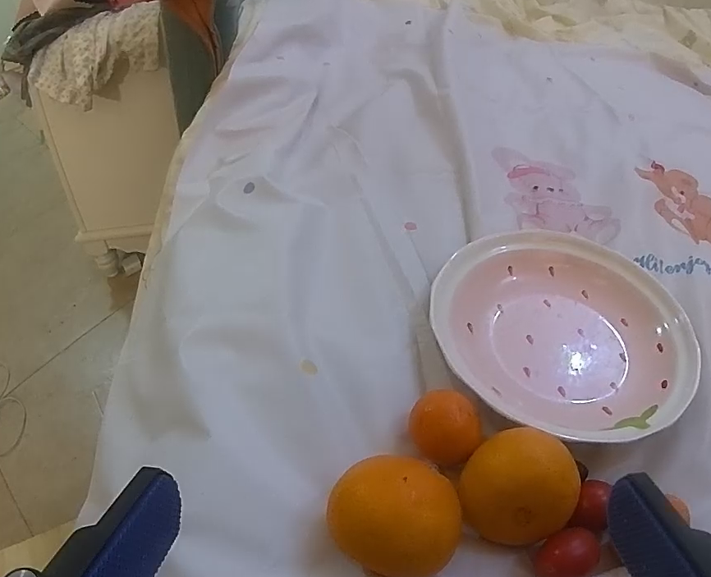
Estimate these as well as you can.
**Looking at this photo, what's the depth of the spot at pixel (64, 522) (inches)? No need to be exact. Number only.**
27

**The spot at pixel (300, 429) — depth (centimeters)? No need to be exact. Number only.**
27

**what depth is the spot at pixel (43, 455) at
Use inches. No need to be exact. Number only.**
31

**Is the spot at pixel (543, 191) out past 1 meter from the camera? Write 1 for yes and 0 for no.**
0

